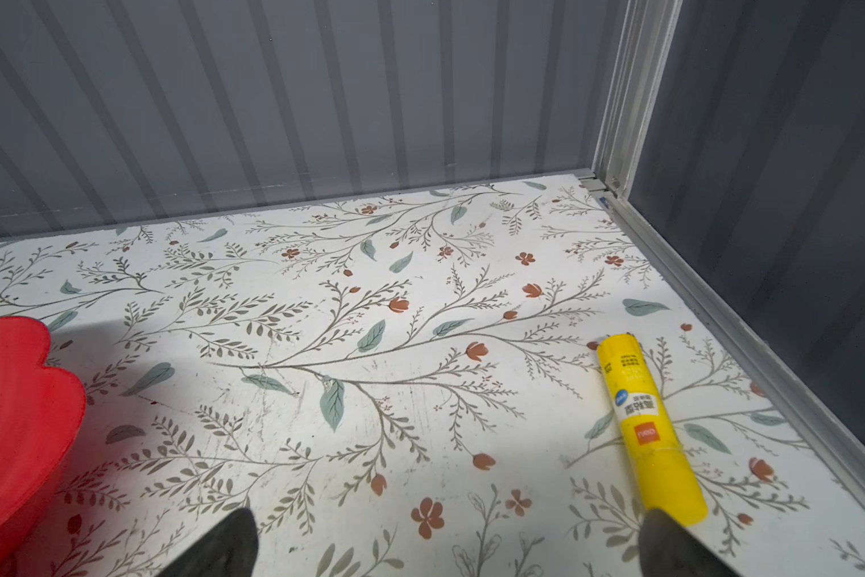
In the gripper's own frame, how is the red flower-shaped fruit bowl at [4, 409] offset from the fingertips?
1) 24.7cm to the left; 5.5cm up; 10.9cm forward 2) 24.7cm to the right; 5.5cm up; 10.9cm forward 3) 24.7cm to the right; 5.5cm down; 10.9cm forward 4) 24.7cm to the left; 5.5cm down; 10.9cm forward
4

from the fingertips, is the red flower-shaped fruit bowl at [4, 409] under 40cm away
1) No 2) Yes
2

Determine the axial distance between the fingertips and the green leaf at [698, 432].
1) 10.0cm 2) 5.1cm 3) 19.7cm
1

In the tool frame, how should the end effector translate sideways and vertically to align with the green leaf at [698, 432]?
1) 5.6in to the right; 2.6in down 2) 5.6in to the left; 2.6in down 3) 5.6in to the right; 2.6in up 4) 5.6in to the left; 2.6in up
1

